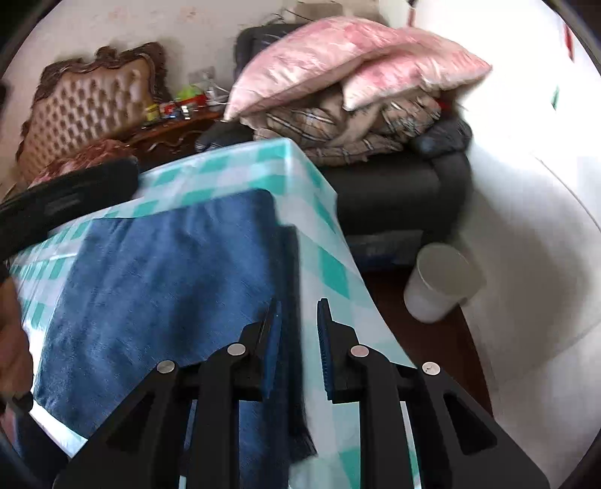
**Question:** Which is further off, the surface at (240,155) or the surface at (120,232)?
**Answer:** The surface at (240,155) is further away.

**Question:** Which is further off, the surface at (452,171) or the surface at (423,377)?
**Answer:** The surface at (452,171) is further away.

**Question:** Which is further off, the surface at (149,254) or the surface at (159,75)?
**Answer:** The surface at (159,75) is further away.

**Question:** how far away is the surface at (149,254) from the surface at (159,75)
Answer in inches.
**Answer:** It's about 58.8 in.

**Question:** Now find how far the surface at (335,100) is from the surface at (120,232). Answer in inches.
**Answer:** 24.8 in or so.

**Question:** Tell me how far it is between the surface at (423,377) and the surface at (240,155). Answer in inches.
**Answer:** About 17.2 in.

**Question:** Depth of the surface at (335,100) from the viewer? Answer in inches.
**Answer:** Depth: 22.5 in.

